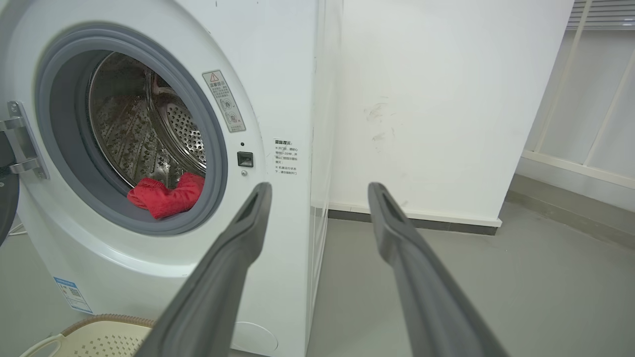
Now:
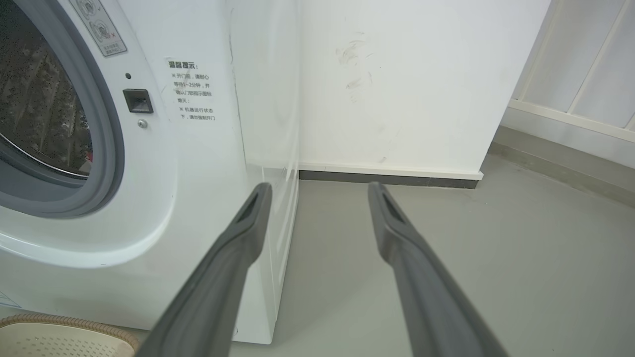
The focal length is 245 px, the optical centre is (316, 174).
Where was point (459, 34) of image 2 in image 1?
[470, 100]
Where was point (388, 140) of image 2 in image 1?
[409, 186]
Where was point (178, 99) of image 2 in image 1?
[276, 161]
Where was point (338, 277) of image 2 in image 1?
[363, 309]
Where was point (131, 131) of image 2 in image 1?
[235, 177]
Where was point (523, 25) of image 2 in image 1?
[527, 92]
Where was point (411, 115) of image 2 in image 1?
[430, 165]
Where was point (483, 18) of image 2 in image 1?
[491, 87]
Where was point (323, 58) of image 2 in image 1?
[353, 116]
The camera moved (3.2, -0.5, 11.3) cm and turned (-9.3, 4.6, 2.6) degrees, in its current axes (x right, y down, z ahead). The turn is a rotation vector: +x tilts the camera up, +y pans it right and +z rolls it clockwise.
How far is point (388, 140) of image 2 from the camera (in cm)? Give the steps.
In image 1: (409, 186)
Lens distortion: small
Without the rotation = (409, 186) rotated by (9.3, -4.6, -2.6) degrees = (387, 143)
Disparity in y = 143 - 140 = 3 px, too small to triangulate
Depth ~ 86.2 cm
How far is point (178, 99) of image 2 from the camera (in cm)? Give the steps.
In image 1: (276, 161)
Lens distortion: small
Without the rotation = (276, 161) rotated by (9.3, -4.6, -2.6) degrees = (253, 122)
Disparity in x = 253 - 178 = 75 px
Pixels from centre = 253 - 316 = -63 px
Depth = (focal length * move right - pixels from centre * move ahead) / disparity = (245 * 3.2 - (-63) * 11.3) / 75 = (784 - (-711.9)) / 75 = 1495.9 / 75 = 19.9 cm
